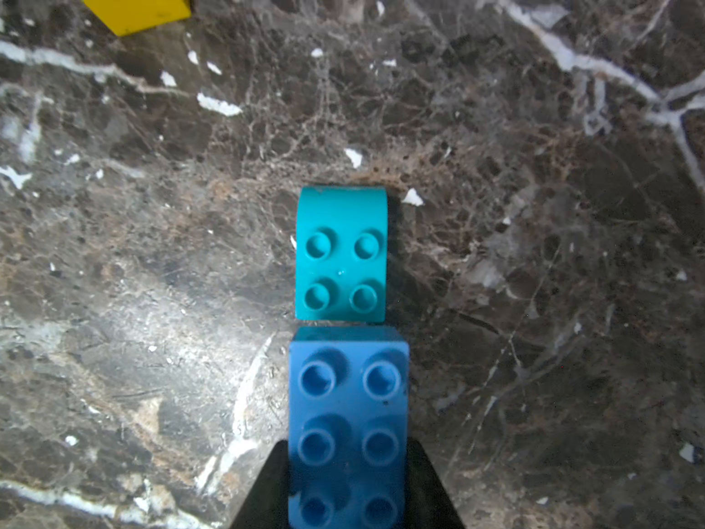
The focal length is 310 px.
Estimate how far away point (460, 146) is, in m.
0.123
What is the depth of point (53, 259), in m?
0.128
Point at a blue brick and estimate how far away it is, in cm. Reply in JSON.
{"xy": [347, 362], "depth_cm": 7.8}
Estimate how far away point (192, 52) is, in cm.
12.3
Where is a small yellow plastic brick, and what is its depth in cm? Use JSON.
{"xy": [123, 21], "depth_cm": 11.7}
